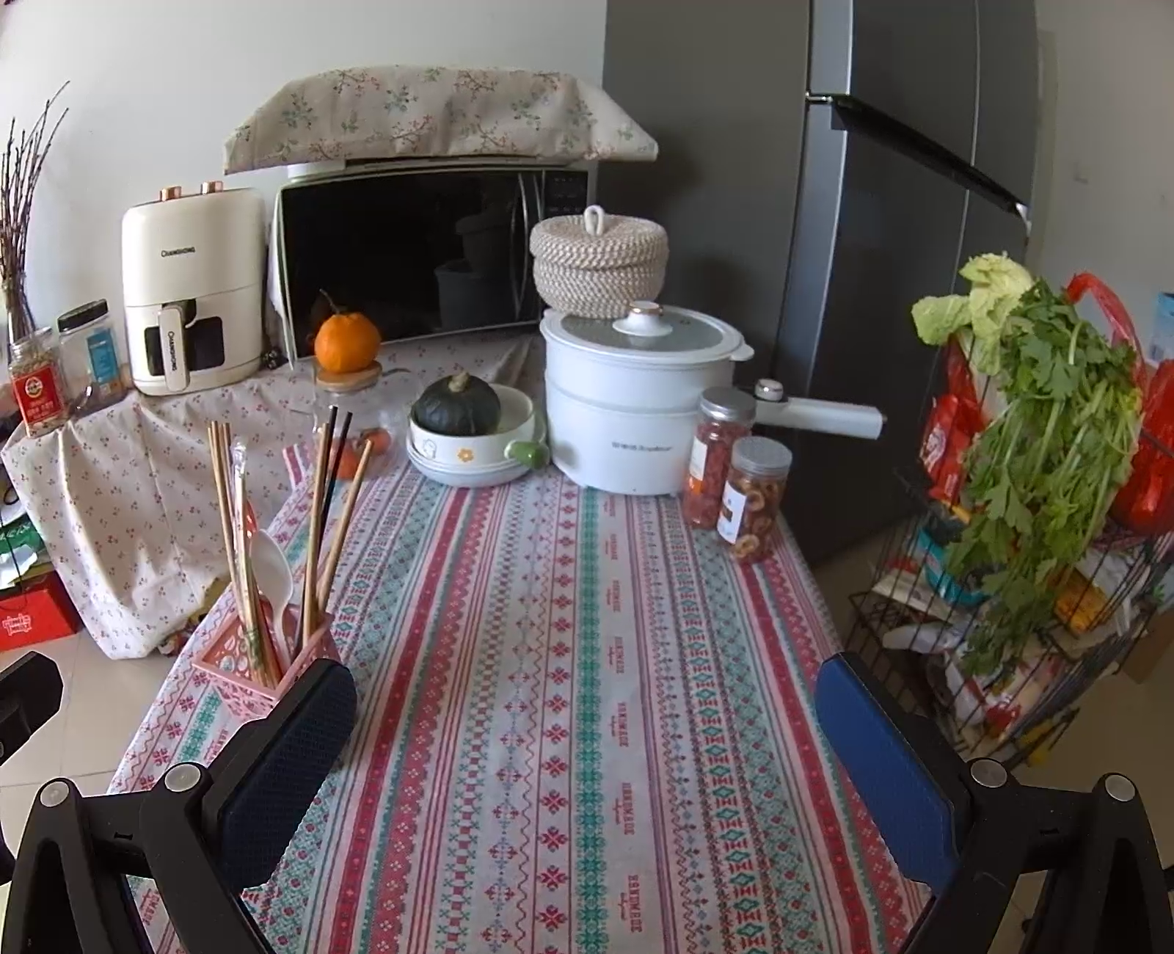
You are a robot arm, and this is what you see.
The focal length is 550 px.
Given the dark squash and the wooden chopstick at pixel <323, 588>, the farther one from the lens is the dark squash.
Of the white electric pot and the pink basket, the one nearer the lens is the pink basket.
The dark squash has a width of 10.3 cm.
